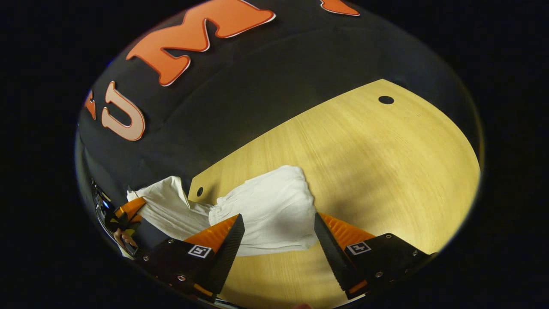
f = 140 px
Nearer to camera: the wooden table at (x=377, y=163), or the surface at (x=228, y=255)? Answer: the surface at (x=228, y=255)
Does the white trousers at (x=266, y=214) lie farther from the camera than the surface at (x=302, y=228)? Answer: yes
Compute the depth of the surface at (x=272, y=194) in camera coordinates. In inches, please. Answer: approx. 13.1 in
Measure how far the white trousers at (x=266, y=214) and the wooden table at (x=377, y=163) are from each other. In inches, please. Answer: approx. 11.7 in
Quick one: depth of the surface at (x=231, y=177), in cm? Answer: approx. 53.1 cm
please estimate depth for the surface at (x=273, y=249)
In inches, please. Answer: approx. 9.7 in
